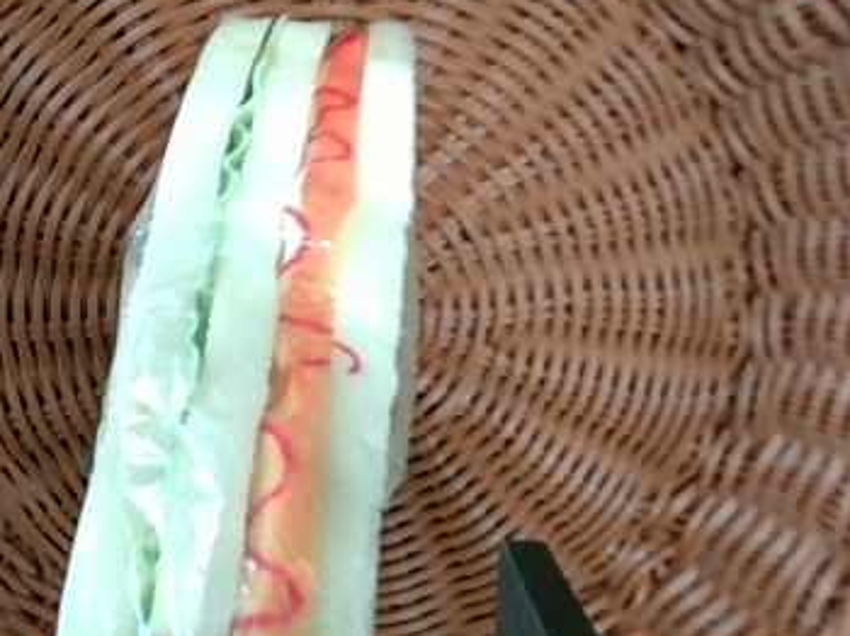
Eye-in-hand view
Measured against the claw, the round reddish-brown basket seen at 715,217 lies right.
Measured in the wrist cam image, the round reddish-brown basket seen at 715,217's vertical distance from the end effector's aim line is 0.047 m up.
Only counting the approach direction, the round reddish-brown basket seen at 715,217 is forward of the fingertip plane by 0.091 m.
